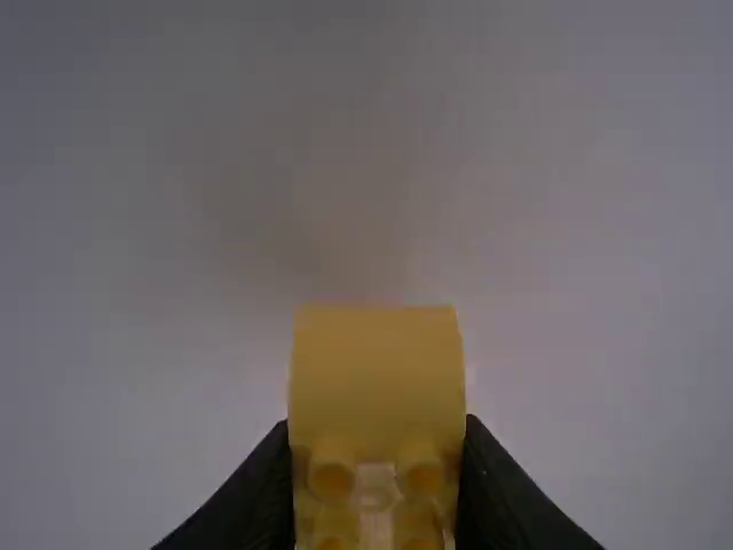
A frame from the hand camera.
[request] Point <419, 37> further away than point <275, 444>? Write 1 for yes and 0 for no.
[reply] 1
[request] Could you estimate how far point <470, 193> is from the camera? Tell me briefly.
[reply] I'd say 12.1 centimeters.
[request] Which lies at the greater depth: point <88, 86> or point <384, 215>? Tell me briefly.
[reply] Point <384, 215>, it's more distant.
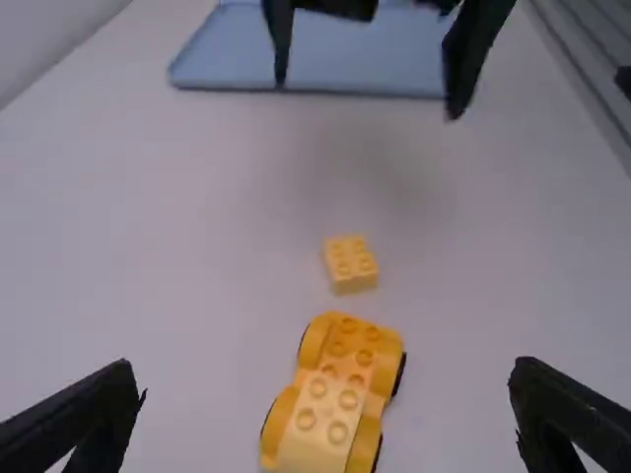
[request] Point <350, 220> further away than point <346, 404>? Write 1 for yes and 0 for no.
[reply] 1
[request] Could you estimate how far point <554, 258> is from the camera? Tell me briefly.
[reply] I'd say 29.4 centimeters.
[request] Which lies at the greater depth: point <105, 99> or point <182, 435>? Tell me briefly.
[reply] Point <105, 99>, it's more distant.
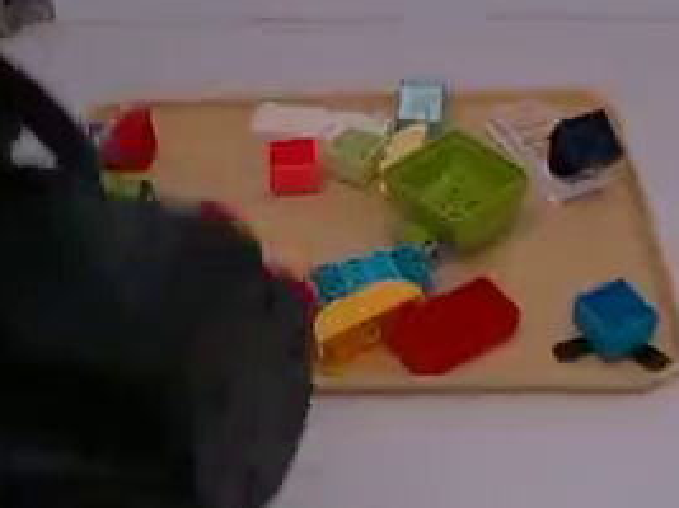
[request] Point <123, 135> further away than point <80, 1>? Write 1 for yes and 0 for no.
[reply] 0
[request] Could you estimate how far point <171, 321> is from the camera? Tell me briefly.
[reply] I'd say 19.2 centimeters.
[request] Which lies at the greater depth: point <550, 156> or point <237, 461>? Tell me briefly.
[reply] Point <550, 156>, it's more distant.
